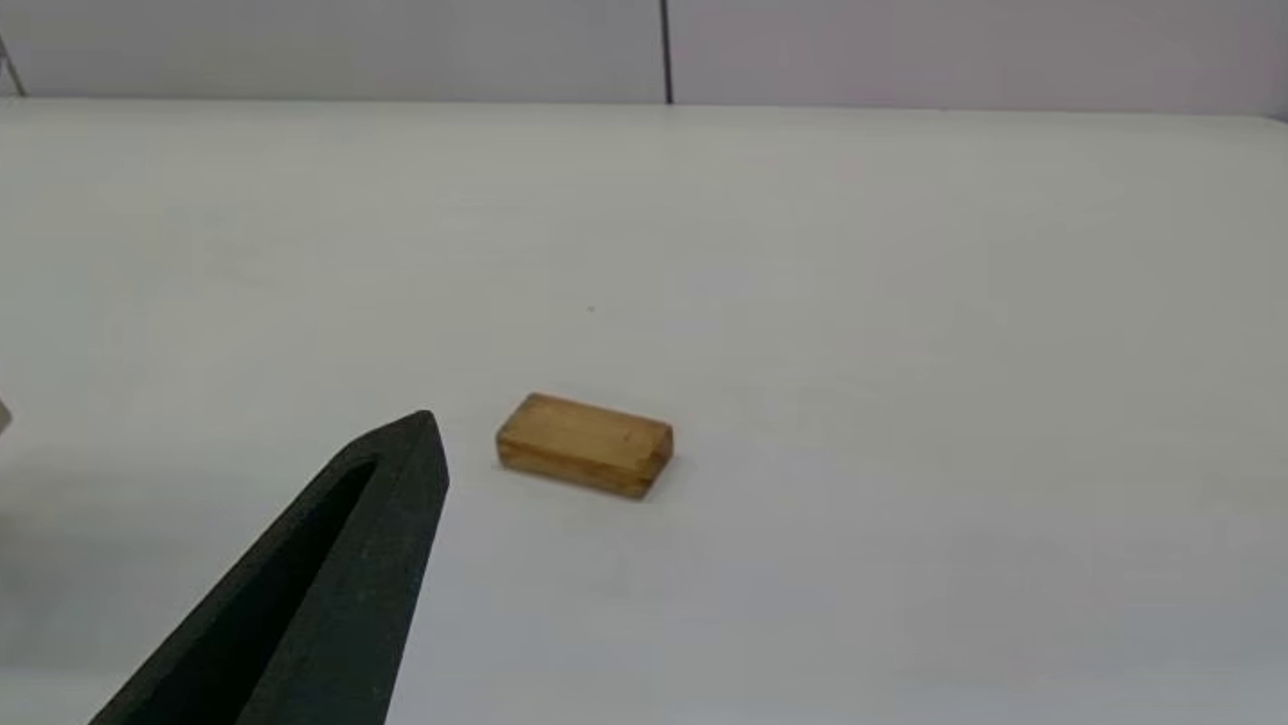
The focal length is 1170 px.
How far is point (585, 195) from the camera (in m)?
0.585
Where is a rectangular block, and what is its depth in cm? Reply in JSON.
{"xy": [585, 445], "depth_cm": 39.8}
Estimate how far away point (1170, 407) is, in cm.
44.7
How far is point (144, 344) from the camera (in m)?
0.481
